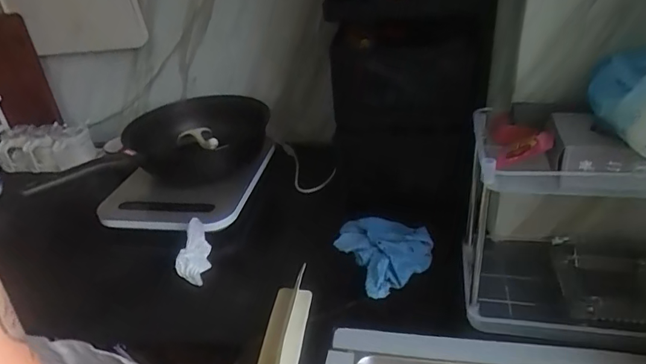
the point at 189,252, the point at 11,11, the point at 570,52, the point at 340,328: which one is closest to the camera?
the point at 570,52

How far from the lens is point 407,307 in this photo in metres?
0.695

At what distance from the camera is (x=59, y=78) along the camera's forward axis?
113.0 cm

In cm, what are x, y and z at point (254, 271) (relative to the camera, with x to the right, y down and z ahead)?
(-13.8, 17.9, 91.6)

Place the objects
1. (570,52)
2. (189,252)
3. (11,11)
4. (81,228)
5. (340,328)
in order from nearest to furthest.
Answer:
(570,52)
(340,328)
(189,252)
(81,228)
(11,11)

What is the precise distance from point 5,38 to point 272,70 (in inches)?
24.84

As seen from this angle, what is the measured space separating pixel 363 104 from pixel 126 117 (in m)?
0.691

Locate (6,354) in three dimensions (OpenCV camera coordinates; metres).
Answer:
(-0.154, 0.084, 0.223)

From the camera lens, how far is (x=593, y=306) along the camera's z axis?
2.079ft

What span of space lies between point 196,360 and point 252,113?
53.1 cm

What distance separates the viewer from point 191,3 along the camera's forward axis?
107.6 centimetres

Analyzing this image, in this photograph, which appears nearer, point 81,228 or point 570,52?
point 570,52

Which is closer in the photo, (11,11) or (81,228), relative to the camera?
(81,228)

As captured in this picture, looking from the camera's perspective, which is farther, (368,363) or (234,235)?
(234,235)

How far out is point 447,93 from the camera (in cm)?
76.3

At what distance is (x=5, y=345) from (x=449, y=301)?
58.9cm

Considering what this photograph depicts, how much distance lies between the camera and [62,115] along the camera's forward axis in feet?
3.813

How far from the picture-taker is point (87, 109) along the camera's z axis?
1160 millimetres

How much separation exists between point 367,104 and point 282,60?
0.904 feet

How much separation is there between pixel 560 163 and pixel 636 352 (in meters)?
0.276

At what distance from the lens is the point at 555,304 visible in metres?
0.662

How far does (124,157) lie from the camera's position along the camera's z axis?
87.0 cm

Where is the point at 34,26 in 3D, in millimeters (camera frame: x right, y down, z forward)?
(-677, -365, 1073)
